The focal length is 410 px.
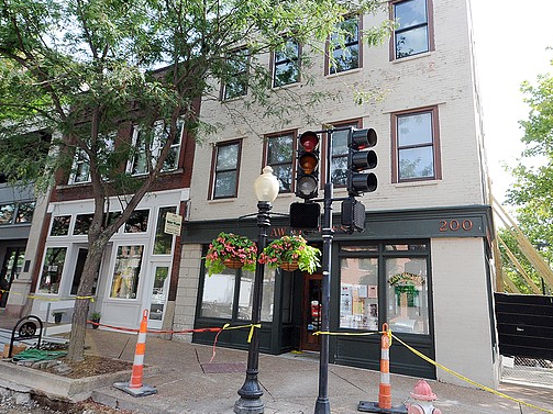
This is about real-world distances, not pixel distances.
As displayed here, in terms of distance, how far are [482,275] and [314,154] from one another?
5.18 meters

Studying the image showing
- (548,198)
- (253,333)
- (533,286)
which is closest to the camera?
(253,333)

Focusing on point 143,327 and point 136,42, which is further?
point 136,42

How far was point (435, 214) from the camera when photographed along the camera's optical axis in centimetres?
934

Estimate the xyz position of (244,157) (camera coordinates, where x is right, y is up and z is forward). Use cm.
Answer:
(-99, 160, 1302)

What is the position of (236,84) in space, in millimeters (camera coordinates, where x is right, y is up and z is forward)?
(-1185, 3773, 12308)

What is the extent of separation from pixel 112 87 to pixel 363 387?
23.8 ft

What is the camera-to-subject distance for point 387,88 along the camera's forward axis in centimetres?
1090

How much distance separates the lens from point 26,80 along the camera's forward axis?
7902 mm

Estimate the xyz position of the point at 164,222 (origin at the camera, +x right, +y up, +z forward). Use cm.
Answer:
(-385, -50, 1449)

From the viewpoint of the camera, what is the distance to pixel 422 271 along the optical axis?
9512mm

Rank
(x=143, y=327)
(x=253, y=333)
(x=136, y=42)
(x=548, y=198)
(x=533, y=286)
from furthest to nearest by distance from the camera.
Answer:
(x=548, y=198) > (x=533, y=286) > (x=136, y=42) > (x=143, y=327) > (x=253, y=333)

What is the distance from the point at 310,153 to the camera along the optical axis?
236 inches

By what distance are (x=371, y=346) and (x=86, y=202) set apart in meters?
12.8

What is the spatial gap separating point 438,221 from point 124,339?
9702 mm

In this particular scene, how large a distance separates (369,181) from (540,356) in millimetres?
7446

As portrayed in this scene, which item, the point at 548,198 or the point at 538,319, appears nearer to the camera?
the point at 538,319

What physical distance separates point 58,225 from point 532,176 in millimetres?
20793

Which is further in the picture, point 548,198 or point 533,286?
point 548,198

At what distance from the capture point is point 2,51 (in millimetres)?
8641

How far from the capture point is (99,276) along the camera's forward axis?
1654 cm

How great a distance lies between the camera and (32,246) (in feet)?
60.6

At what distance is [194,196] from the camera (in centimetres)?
1372
